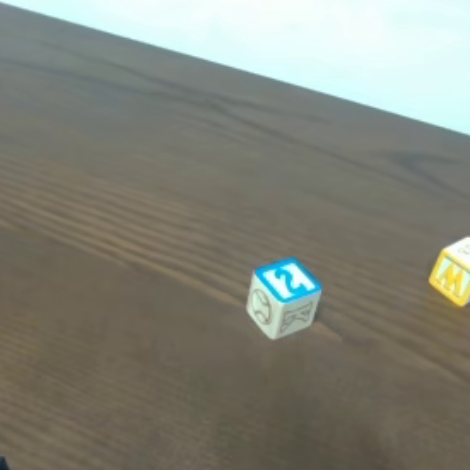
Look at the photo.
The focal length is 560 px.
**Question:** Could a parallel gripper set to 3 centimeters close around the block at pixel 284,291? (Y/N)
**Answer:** N

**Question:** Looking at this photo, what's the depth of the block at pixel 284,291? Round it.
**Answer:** approx. 30 centimeters

